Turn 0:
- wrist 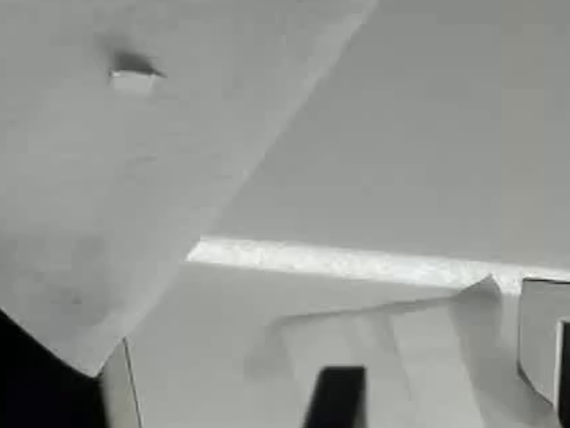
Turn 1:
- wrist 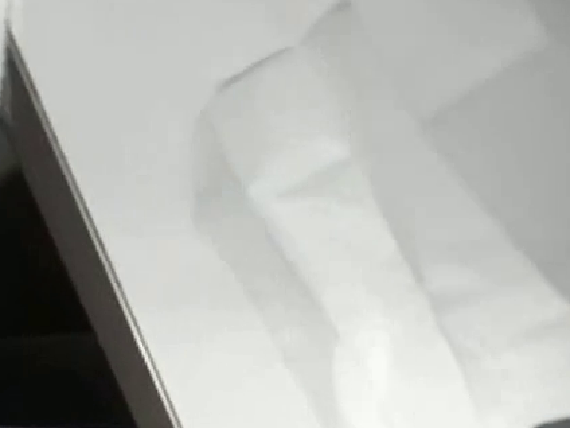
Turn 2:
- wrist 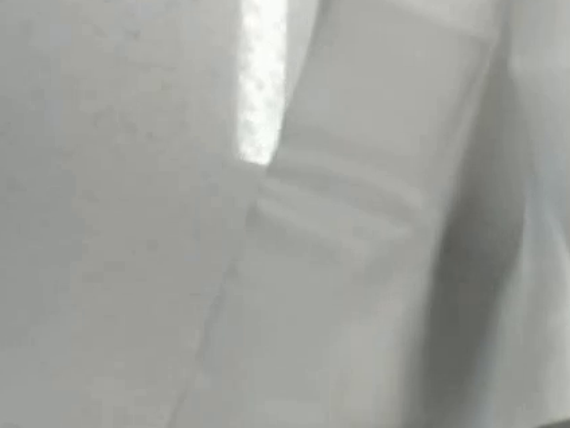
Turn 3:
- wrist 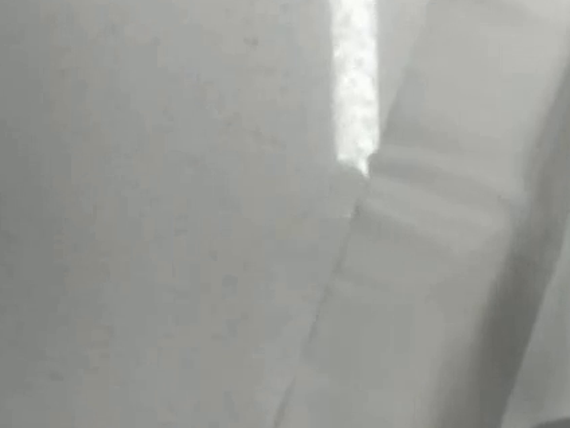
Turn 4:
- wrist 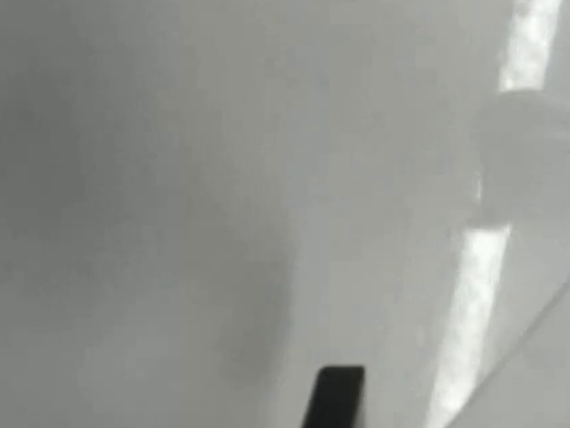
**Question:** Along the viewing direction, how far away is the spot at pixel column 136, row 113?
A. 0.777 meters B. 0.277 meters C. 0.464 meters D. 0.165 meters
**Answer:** D. 0.165 meters

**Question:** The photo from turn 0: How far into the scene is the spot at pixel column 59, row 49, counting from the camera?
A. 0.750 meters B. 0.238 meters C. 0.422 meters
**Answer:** C. 0.422 meters

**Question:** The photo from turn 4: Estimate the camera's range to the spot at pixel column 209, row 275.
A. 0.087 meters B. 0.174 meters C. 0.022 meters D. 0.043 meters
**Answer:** B. 0.174 meters

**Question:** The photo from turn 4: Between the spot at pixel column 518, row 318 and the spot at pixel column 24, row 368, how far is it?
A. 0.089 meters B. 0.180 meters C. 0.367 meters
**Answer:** A. 0.089 meters

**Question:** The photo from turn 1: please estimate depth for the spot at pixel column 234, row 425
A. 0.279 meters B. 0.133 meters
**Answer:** A. 0.279 meters

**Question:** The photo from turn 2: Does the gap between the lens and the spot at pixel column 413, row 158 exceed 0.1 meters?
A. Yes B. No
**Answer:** A. Yes

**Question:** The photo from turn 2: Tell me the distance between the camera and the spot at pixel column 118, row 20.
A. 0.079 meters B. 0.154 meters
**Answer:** B. 0.154 meters

